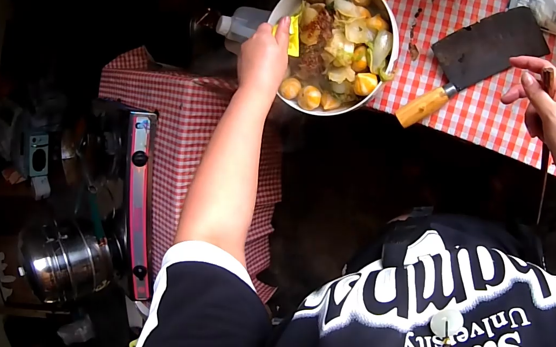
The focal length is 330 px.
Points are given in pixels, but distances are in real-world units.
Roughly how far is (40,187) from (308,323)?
3.335 metres

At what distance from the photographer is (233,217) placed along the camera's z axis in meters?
0.353

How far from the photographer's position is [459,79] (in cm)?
41.9

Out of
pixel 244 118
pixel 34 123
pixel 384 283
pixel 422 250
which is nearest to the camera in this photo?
pixel 384 283

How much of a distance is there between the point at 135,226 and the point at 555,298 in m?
1.093

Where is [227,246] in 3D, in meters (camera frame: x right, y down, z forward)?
(-0.054, 0.077, 0.343)

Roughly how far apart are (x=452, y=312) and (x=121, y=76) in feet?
4.088

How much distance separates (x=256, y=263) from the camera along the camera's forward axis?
1.389 metres

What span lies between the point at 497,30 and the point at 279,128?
1036 mm

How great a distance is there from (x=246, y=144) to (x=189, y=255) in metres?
0.145

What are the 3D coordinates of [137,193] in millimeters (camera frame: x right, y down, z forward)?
(-452, 66, 995)

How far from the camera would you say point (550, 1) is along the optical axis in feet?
0.996

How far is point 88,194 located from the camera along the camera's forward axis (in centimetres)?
94.9

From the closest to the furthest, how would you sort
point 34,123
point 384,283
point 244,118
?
point 384,283 < point 244,118 < point 34,123

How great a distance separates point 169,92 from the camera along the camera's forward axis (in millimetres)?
955

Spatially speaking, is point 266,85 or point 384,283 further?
point 266,85

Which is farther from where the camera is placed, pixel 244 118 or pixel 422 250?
pixel 244 118

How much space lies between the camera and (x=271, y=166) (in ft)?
4.307

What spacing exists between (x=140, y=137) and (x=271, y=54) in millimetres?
696

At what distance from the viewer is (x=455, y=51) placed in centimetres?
41.5

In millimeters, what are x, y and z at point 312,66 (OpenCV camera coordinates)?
(51, -160, 478)

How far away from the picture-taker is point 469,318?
19.6 centimetres
